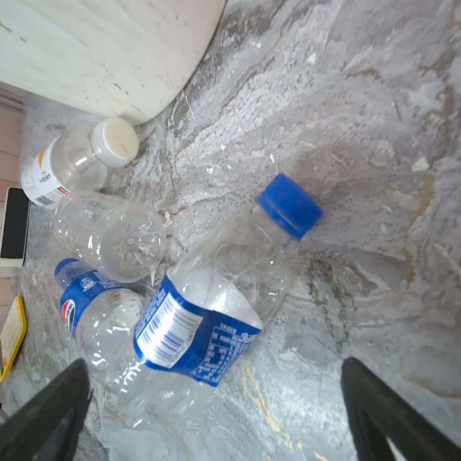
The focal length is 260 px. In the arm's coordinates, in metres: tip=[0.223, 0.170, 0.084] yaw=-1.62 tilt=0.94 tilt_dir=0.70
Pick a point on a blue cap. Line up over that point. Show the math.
Blue cap: at (289, 205)
Going straight down, the gripper lands at: (296, 335)
Error right in the image ≈ 0.017 m, after correcting for the viewing angle (in raw pixels, the point is left of the landing spot)
Error up in the image ≈ 0.062 m
Image right, in the arm's axes = (cos(yaw), sin(yaw)) = (cos(-1.62), sin(-1.62)) = (-0.049, -0.999)
Image up, in the arm's axes = (-sin(yaw), cos(yaw)) = (0.999, -0.049)
Move = error right × image right + error up × image up = 0.017 × (-0.049, -0.999) + 0.062 × (0.999, -0.049) = (0.061, -0.020) m
Target = tip + move = (0.223, 0.170) + (0.061, -0.020) = (0.284, 0.150) m
Distance to move = √(0.061² + (-0.020)²) = 0.064 m
Lined up before the move (within 0.02 m)? 0.064 ≥ 0.02, so no
